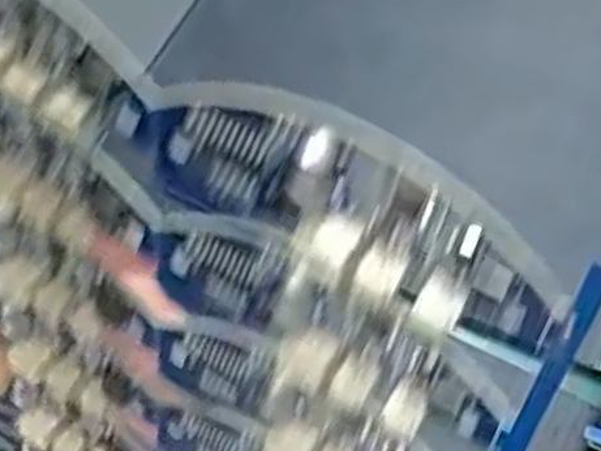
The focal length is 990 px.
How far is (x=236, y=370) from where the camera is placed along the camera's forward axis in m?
0.18

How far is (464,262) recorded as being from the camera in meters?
0.13

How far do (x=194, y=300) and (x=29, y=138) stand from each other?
0.04 meters

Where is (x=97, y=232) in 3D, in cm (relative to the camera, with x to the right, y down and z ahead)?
(-3.6, 0.1, 17.7)

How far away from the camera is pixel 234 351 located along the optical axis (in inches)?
6.88

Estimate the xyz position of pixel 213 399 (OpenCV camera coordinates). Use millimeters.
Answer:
(-17, 33, 188)

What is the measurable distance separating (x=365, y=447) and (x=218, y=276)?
0.04 meters

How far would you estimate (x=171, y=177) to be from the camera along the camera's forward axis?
156 mm

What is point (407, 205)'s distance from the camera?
5.11 inches

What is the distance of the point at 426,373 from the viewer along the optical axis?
0.484 ft

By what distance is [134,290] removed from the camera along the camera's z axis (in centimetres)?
18.1

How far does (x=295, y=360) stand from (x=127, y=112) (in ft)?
0.15

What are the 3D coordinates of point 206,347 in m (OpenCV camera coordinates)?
(-0.017, 0.022, 0.180)

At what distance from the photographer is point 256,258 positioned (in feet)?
0.51

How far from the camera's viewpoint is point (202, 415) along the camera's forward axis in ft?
0.64
